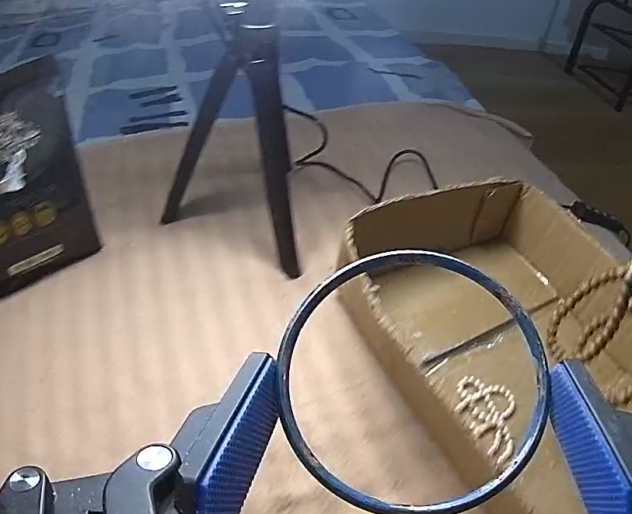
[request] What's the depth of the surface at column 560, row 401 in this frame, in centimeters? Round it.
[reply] 10 cm
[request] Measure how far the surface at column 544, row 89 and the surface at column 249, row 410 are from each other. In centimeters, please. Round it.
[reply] 176 cm
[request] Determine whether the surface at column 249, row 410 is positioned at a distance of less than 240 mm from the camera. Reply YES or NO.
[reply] YES
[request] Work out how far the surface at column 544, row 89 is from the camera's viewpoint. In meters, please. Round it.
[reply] 1.51 m
